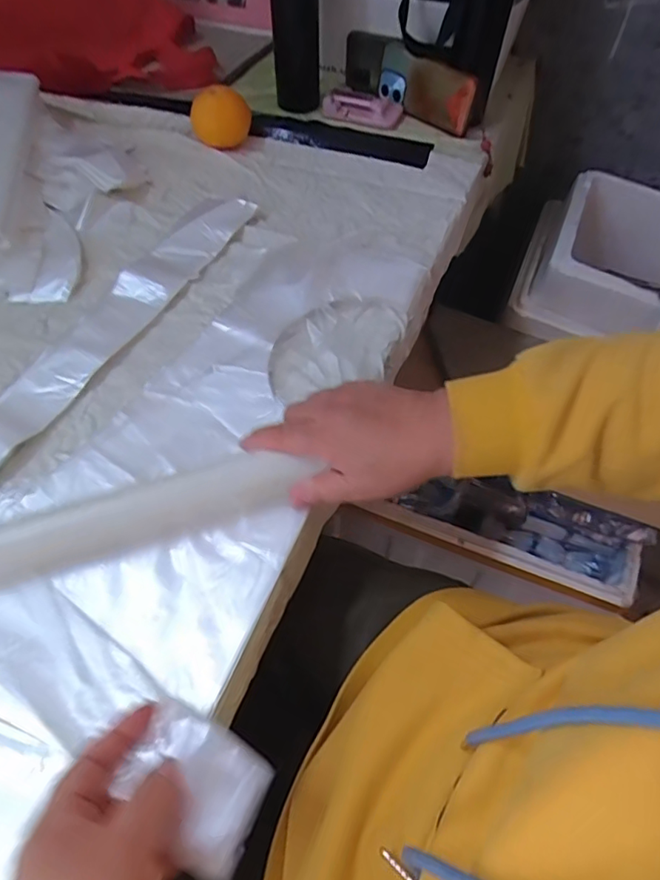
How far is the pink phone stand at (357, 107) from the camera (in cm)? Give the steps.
Endpoints: (322, 99), (402, 118)
Real span ≈ 11.7 cm
Span in pixels = √((402 - 322)² + (118 - 99)²) = 82 px
Focal length ≈ 540 px
Depth = focal length · real span / span in pixels = 540 · 11.7 / 82 = 77.0 cm
